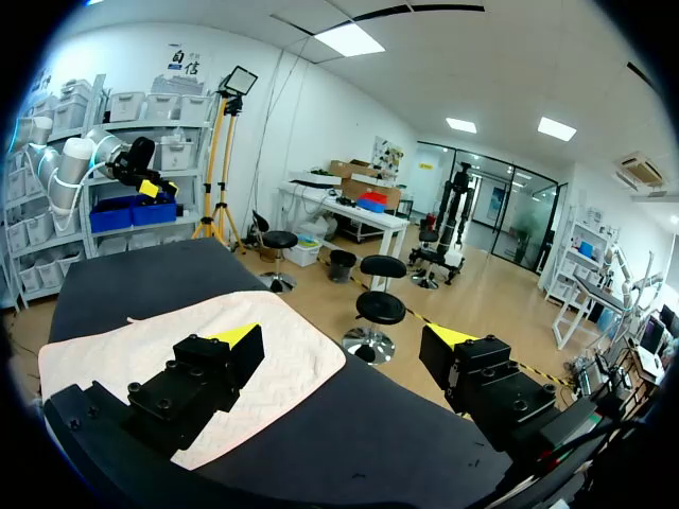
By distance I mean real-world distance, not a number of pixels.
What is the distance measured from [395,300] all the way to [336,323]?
0.472 meters

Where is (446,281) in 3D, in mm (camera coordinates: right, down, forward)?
(1217, 352, 2478)

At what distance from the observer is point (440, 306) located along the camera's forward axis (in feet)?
6.511

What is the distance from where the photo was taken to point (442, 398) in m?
1.019

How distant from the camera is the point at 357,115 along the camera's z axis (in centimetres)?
284.9

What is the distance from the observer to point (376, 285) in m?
1.850

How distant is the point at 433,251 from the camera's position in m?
2.602

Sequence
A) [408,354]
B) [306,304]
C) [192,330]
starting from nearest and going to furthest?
[192,330] → [408,354] → [306,304]

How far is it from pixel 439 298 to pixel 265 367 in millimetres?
2125

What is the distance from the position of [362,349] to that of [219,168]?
196.9 cm

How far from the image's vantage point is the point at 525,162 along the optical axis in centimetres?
286.5

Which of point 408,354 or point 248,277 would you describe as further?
point 408,354

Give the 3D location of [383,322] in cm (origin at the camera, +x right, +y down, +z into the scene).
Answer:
(21.5, 39.3, 118.8)

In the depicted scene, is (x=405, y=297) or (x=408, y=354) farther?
(x=405, y=297)

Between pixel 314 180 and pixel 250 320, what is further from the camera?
pixel 314 180

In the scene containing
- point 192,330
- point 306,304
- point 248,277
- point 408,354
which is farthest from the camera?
point 306,304

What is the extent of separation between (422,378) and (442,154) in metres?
4.261

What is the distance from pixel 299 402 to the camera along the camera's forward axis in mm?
298

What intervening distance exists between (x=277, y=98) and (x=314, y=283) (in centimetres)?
202.1

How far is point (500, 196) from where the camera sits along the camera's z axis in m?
3.430

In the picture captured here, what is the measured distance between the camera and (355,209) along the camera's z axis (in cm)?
196.2

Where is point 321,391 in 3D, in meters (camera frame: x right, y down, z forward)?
(-0.039, 0.240, 0.329)

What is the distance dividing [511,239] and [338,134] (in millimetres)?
3613
